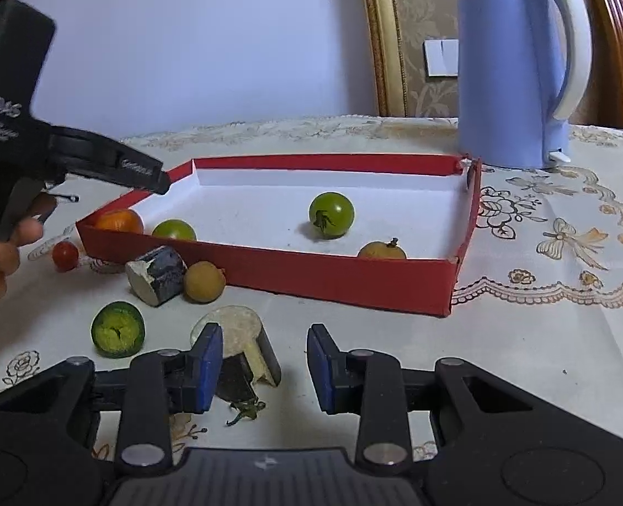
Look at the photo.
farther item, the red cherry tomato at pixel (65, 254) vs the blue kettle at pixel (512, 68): blue kettle
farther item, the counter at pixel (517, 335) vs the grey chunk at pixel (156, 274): grey chunk
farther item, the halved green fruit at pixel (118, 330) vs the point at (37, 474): halved green fruit at pixel (118, 330)
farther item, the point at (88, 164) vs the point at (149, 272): point at (149, 272)
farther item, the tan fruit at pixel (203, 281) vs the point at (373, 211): point at (373, 211)
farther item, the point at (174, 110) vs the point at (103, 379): point at (174, 110)
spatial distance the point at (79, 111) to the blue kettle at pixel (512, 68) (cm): 128.6
